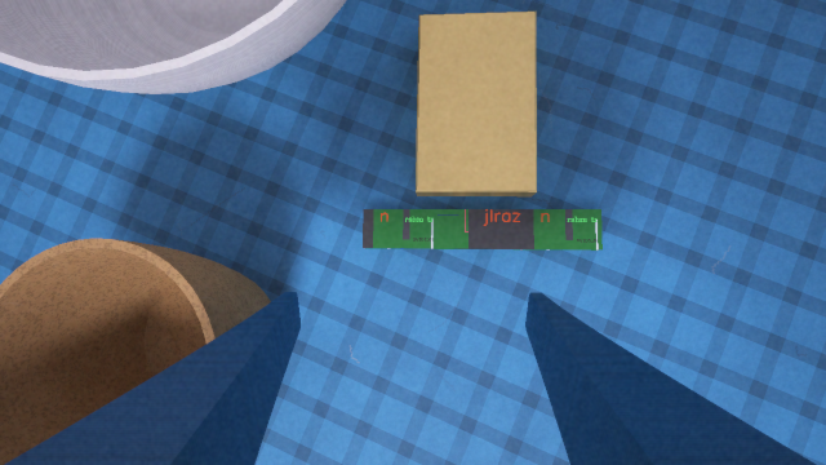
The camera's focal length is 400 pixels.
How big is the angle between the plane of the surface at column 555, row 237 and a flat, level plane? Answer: 0°.
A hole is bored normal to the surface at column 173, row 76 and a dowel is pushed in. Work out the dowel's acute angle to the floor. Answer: 10°.
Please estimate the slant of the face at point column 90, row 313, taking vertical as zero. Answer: 9°.
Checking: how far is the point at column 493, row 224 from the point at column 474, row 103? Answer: 5.1cm.
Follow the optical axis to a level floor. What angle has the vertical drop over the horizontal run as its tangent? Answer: 83°.
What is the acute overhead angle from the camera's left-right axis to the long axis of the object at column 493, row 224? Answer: 1°.
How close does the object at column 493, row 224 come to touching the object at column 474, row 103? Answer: 0.6cm.
